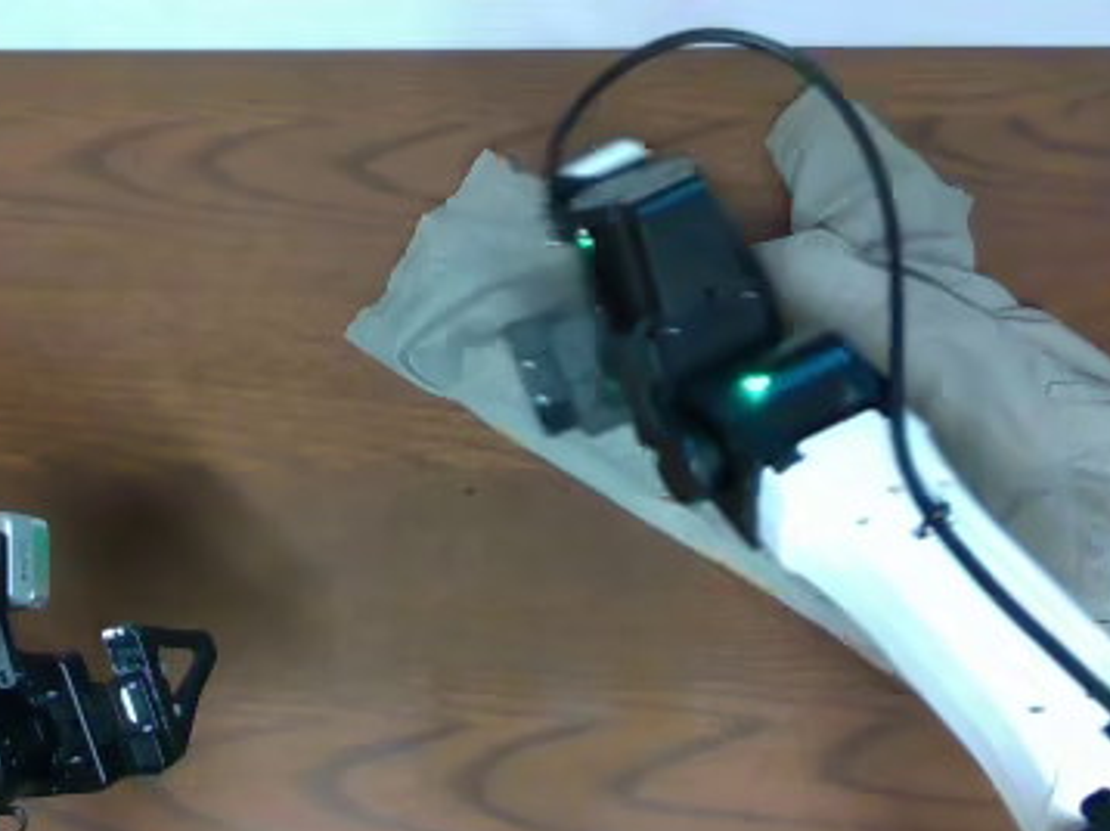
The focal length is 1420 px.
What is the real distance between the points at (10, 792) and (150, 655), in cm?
8.4
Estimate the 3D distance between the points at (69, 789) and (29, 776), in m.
0.020
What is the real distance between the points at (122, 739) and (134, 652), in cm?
4.2
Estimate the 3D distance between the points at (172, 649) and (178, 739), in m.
0.044
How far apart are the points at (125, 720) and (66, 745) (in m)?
0.028
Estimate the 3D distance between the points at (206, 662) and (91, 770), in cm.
8.8
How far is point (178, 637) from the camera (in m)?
0.670
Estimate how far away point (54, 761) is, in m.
0.636
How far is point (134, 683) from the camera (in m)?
0.625
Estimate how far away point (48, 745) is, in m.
0.631
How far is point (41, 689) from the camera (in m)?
0.625
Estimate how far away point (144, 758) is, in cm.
63.7
